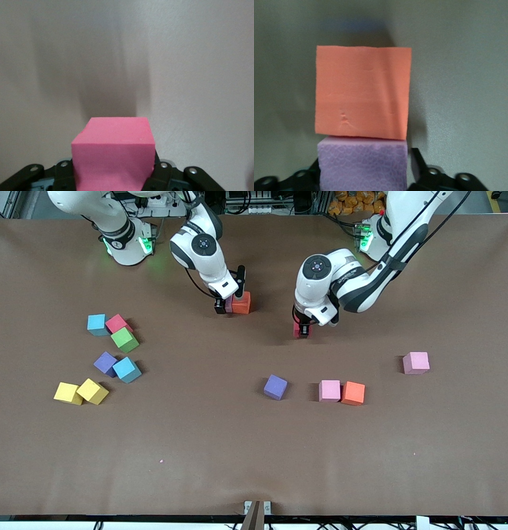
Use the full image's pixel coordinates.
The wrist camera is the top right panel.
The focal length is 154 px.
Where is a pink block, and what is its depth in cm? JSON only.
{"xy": [363, 163], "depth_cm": 10.1}
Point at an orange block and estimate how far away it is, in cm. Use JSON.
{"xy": [363, 91], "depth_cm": 10.0}
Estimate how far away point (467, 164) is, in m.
0.16
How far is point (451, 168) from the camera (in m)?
0.16
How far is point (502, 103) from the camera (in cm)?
15.1
